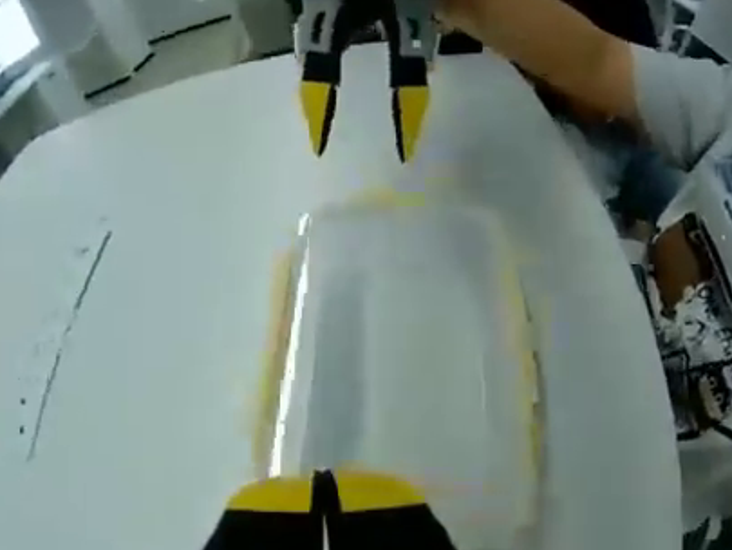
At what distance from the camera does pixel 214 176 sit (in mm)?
421

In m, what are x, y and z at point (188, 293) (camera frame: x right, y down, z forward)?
(-0.160, 0.016, 0.320)

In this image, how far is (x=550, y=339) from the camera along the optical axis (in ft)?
0.85

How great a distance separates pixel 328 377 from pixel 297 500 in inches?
7.10

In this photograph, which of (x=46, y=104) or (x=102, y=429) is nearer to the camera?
(x=102, y=429)

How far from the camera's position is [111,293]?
1.089 ft

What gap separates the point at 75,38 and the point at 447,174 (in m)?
4.63

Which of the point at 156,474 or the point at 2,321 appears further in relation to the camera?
the point at 2,321

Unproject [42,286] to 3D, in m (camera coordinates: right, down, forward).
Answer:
(-0.409, 0.010, 0.356)

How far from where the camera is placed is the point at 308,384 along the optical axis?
0.856ft

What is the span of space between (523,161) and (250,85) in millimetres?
455

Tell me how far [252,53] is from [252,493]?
110.29 inches

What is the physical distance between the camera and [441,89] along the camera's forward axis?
1.591 feet

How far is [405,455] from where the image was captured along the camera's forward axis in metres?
0.23

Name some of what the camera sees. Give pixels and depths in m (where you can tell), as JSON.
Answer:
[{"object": "clear plastic storage box", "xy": [398, 346]}, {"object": "white table", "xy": [93, 455], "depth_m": 0.231}]

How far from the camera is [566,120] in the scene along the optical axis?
750 mm

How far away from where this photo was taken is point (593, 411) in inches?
8.79

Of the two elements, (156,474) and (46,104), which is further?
(46,104)
